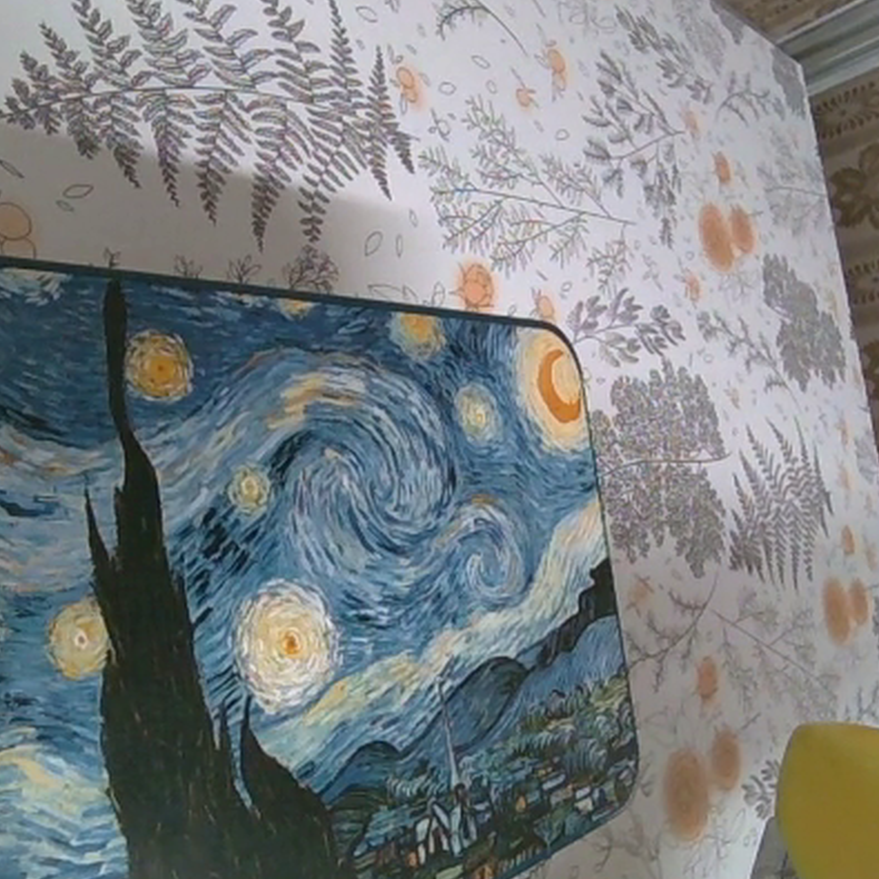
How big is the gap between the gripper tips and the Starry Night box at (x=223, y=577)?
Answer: The distance separating the Starry Night box at (x=223, y=577) from the fingertips is 6.3 cm.
